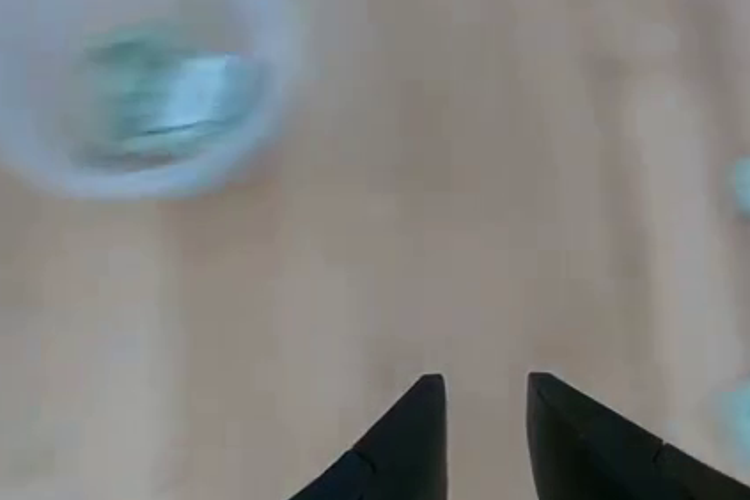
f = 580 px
### If the gripper moves 70 millimeters in the direction it points, is it still short of the cup at <125, 80>, or not? True or false?
True.

### With respect to the gripper, is the cup at <125, 80> located on the left or on the right?
left

